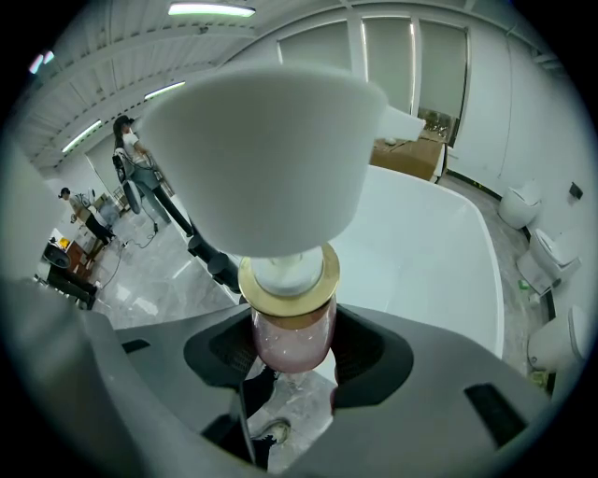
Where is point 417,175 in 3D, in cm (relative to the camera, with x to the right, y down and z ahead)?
(106.0, -54.3, 100.1)

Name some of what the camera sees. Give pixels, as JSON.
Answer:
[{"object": "bottle", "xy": [291, 327]}]

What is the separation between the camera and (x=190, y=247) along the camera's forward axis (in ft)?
0.78

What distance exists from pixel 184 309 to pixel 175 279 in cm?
32.7

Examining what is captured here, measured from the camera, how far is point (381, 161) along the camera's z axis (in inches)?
44.10

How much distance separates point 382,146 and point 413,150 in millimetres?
306

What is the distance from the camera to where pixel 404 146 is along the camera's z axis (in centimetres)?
93.1

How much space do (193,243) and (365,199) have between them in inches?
21.84

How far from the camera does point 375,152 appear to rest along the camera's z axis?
1.11 meters

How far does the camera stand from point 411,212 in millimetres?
411

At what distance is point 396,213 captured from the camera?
44.3cm

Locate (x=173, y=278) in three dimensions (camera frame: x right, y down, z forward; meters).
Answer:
(-1.078, 0.365, 0.928)

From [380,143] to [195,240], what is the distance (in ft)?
5.49

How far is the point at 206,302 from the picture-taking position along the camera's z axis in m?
0.78

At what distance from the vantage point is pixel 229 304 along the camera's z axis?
29.85 inches
